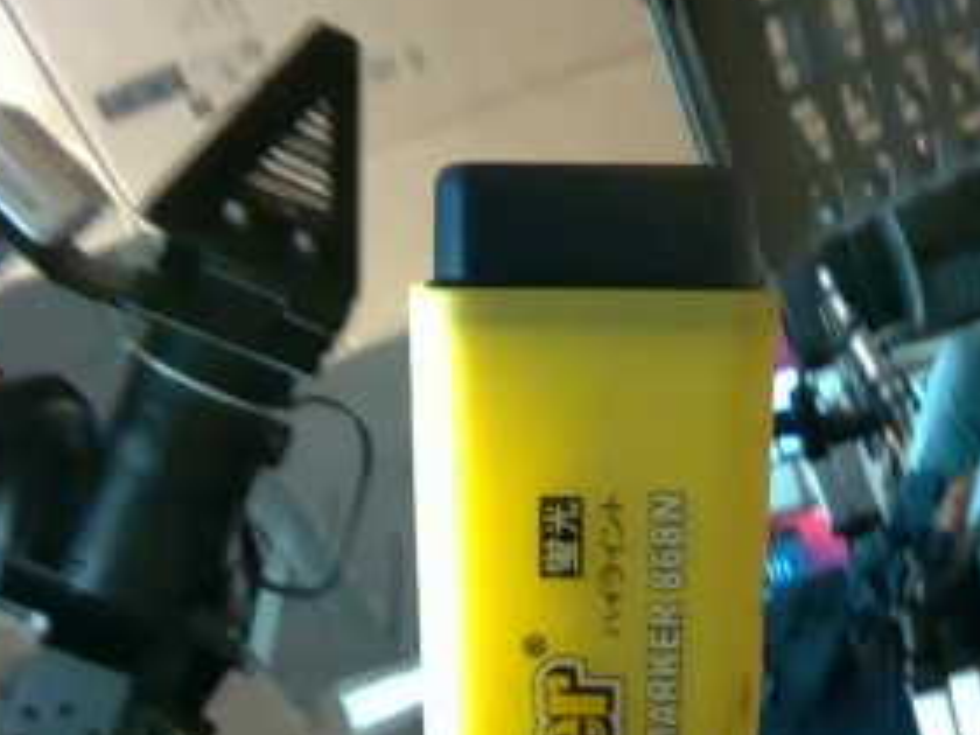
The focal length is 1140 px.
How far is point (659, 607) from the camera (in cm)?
7.6
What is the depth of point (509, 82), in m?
0.788
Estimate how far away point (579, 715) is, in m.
0.077
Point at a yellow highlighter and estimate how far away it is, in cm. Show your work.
Position in the image: (593, 320)
Edges: (421, 642), (757, 642)
Span in the image = 757 - 421 = 336 px
Actual span ≈ 2.3 cm
Depth = focal length × actual span / span in the image = 1140 × 2.3 / 336 = 7.8 cm
